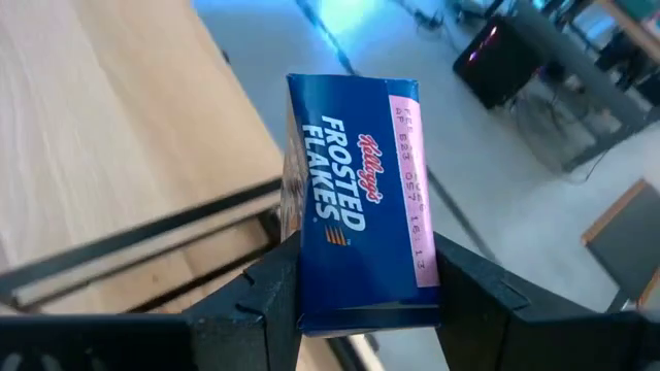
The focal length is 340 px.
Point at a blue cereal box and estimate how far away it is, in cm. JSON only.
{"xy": [356, 189], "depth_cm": 8.8}
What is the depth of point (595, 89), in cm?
224.9
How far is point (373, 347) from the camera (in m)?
0.401
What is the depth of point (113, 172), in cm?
24.0
